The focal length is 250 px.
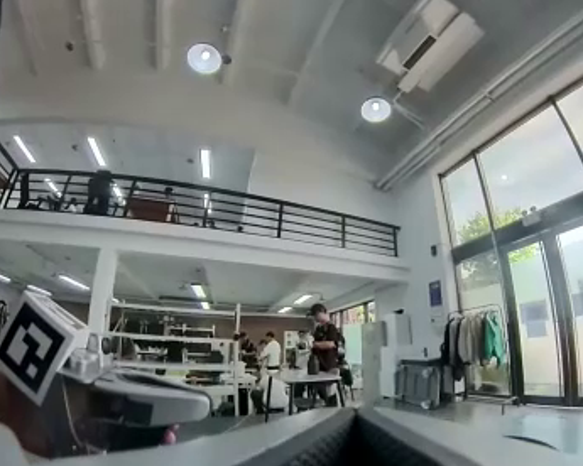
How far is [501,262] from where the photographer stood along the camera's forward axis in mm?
3175

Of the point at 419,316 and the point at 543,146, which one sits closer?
the point at 543,146

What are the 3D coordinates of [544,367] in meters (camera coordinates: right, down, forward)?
(3.414, 1.755, 2.072)

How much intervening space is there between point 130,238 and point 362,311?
5.88 meters

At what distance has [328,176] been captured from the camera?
19.824ft

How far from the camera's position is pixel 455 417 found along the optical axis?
2350 mm

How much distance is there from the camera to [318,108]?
19.383ft

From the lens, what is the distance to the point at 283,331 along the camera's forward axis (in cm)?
846.9

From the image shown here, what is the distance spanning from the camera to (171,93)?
585.9 centimetres

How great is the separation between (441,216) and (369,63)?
345.1cm

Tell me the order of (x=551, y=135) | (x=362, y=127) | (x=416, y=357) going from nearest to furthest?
(x=551, y=135), (x=416, y=357), (x=362, y=127)

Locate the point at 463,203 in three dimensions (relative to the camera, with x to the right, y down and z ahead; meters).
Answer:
(3.309, -0.699, 4.303)

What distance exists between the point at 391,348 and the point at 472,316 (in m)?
1.95

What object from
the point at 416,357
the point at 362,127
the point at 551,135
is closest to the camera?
the point at 551,135

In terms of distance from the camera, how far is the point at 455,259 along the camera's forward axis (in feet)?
13.63

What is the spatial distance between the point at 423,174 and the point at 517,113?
92.28 inches

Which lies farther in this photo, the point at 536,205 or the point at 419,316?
the point at 419,316

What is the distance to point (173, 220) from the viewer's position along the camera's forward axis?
5.00m

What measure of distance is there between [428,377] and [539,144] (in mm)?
4325

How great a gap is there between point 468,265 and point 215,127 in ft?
20.29

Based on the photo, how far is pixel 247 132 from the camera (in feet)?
19.93

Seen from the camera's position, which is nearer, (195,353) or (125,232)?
(125,232)

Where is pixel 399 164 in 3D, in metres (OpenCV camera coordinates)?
(2.309, -1.581, 5.299)
